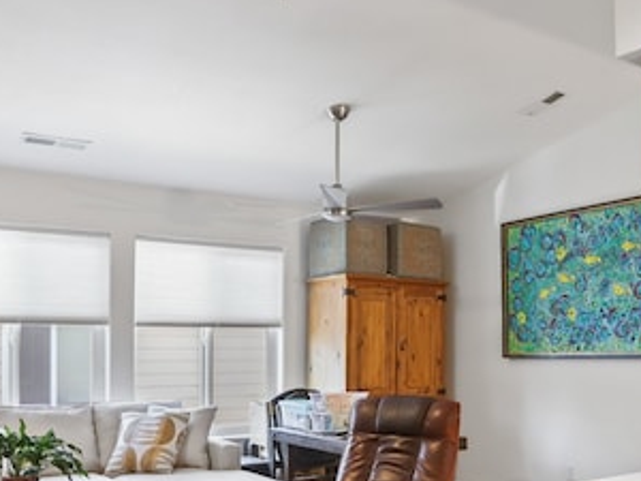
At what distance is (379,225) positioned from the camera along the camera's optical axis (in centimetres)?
636

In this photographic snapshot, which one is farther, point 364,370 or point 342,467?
point 364,370

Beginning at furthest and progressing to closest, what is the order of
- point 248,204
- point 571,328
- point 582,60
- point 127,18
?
point 248,204
point 571,328
point 582,60
point 127,18

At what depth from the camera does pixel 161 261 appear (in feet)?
19.8

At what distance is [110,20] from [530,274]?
363 cm

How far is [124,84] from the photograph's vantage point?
437cm

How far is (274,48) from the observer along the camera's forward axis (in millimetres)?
4091

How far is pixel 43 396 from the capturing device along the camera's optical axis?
5.49 metres

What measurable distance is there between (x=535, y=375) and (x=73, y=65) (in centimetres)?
393

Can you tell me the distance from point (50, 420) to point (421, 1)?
11.5 ft

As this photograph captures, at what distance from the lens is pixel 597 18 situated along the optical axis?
160 inches

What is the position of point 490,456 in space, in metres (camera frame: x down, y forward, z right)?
(1.86, 6.07, 1.46)

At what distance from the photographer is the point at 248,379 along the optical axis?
6.29m

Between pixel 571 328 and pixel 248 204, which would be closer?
pixel 571 328

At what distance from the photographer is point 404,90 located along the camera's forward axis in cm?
470

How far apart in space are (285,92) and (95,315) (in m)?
2.33

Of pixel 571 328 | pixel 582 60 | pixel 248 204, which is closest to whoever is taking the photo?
pixel 582 60

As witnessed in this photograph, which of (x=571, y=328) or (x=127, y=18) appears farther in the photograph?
(x=571, y=328)

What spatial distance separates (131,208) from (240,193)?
90 centimetres

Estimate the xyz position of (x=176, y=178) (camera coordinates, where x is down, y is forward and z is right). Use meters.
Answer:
(-0.45, 5.91, -1.09)

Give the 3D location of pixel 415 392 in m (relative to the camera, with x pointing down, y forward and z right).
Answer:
(1.32, 6.25, 0.83)

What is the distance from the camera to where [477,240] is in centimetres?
645

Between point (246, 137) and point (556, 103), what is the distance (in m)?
2.14
